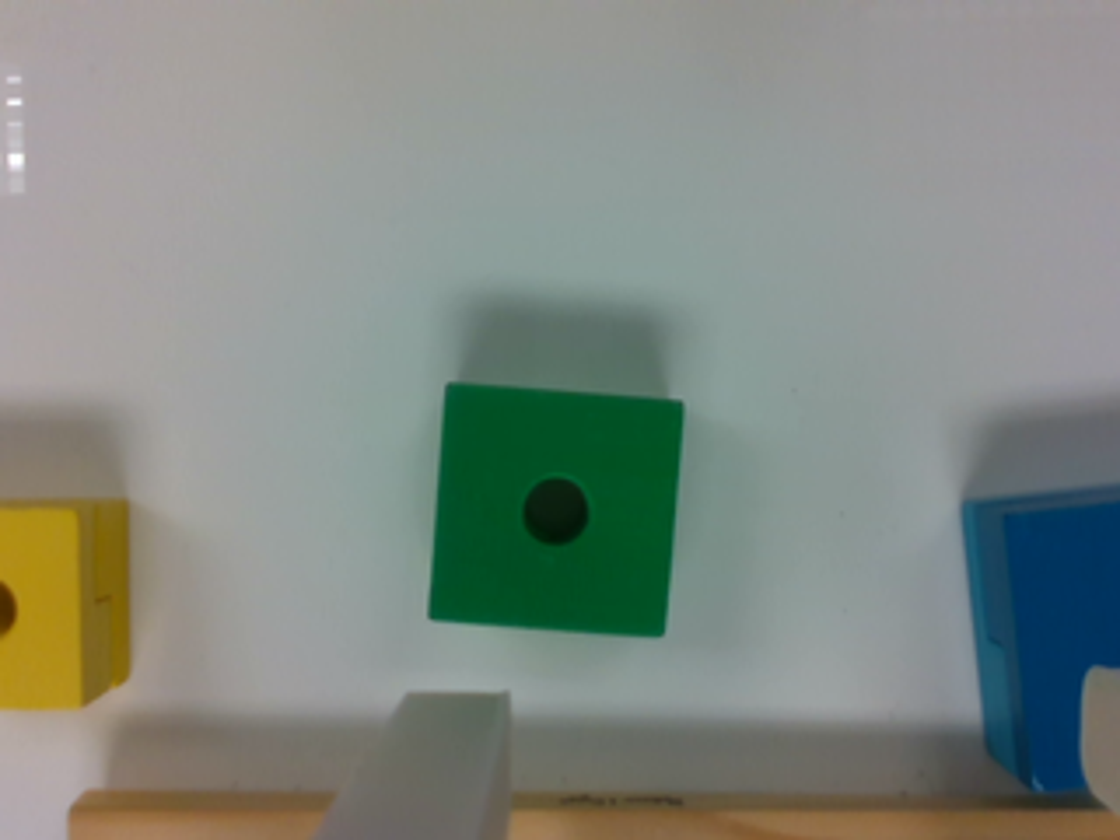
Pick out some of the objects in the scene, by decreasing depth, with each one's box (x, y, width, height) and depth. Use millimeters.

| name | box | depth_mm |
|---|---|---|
| green cube block | [430, 385, 252, 252] | 286 |
| blue block | [962, 486, 158, 305] | 267 |
| yellow block | [0, 500, 130, 210] | 267 |

